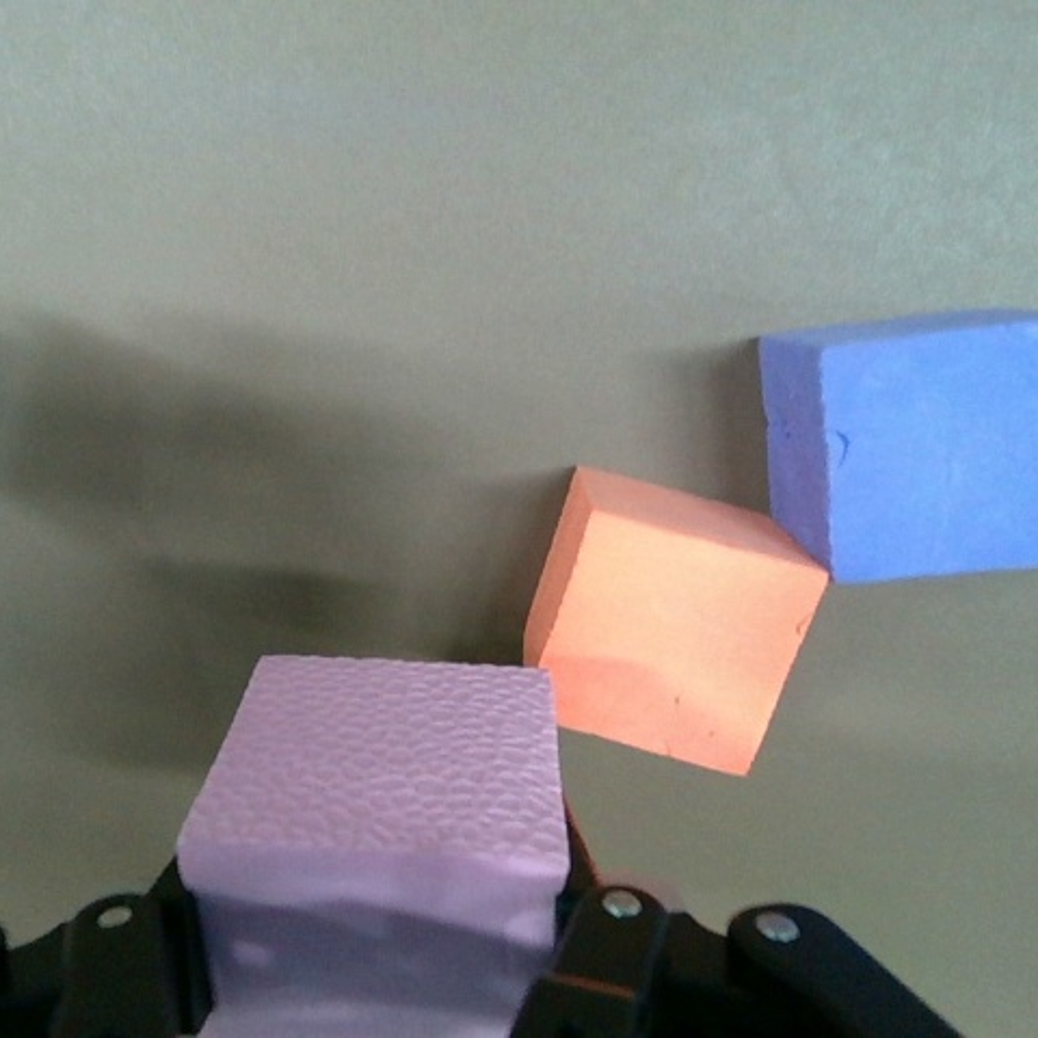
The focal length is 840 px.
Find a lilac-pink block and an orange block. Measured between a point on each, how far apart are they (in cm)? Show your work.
Lilac-pink block: at (377, 859), depth ≈ 11.5 cm
Orange block: at (673, 606), depth ≈ 20.6 cm
Offset across the image ≈ 7.0 cm
Depth offset = 20.6 − 11.5 = 9.1 cm
Straight-line distance = √(offset across the image² + depth offset²) = √(7.0² + 9.1²) = 11.5 cm
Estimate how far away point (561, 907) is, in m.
0.12
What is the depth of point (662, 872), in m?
0.29
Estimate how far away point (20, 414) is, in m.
0.27
